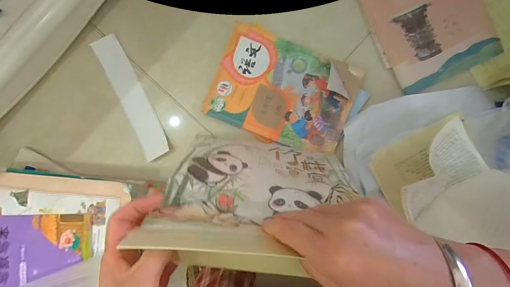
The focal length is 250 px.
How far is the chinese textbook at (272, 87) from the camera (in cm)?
46.4
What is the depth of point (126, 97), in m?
0.472
